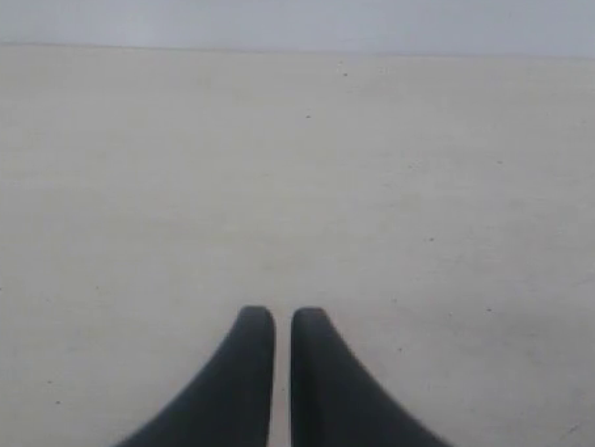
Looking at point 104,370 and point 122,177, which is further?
point 122,177

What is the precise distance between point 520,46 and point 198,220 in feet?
1.324

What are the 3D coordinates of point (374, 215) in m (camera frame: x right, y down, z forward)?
(0.051, -0.005, 0.429)

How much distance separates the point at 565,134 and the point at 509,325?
0.236 metres

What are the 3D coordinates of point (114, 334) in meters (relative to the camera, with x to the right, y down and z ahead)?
(-0.095, 0.058, 0.337)

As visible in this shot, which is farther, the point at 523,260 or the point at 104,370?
the point at 523,260

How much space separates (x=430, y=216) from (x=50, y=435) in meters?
0.262

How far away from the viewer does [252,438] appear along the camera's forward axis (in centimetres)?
7.4

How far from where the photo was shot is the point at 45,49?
0.617m

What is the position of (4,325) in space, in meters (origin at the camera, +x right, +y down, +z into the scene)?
(-0.152, 0.053, 0.339)

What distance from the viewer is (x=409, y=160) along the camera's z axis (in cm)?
48.5

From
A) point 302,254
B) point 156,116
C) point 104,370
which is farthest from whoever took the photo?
point 156,116

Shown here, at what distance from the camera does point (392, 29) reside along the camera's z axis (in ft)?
2.049

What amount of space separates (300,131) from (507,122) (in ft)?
0.573

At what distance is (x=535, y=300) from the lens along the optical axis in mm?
372

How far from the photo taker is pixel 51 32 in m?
0.615

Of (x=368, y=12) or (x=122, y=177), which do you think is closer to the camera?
(x=122, y=177)

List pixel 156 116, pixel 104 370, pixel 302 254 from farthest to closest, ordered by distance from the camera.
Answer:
pixel 156 116 > pixel 302 254 > pixel 104 370

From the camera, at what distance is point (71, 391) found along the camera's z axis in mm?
309

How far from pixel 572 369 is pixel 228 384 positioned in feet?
0.964

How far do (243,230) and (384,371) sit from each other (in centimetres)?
13.4

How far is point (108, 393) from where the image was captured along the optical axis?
309 mm

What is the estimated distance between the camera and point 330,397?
3.30 inches
